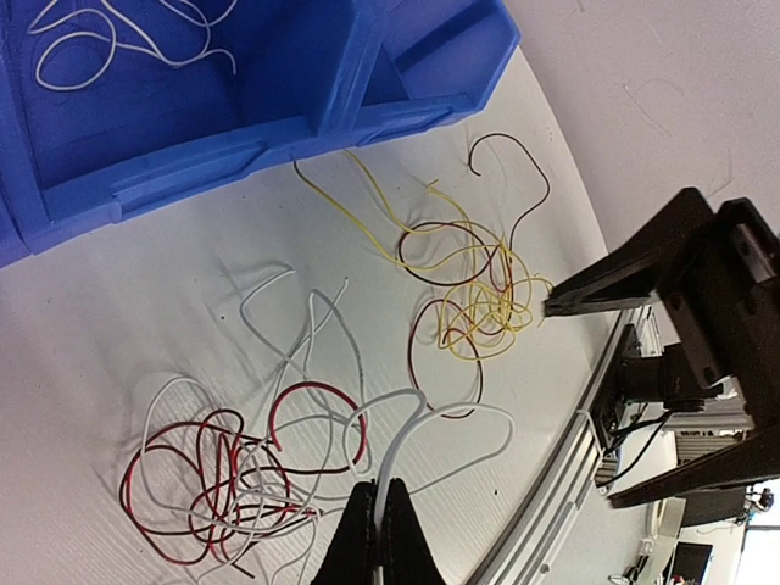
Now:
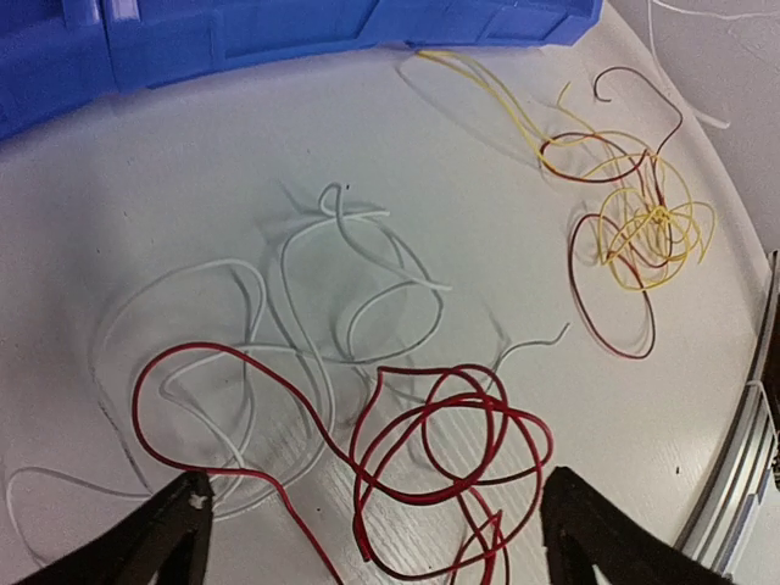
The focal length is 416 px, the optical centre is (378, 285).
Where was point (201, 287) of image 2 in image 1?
[124, 407]
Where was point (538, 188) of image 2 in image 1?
[390, 282]
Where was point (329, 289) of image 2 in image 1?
[215, 399]
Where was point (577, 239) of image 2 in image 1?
[419, 323]
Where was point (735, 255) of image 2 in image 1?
hidden
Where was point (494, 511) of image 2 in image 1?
hidden
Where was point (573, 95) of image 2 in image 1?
[446, 169]
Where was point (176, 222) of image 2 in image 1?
[97, 356]
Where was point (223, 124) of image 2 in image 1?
[124, 257]
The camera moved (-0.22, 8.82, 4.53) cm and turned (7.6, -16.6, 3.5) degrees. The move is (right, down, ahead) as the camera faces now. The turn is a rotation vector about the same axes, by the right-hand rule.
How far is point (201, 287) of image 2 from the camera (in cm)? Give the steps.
In image 1: (124, 407)
Lens distortion: too large to triangulate
Estimated depth ≈ 14.3 cm
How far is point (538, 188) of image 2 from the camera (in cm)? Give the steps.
In image 1: (390, 282)
Lens distortion: too large to triangulate
Estimated depth ≈ 22.4 cm
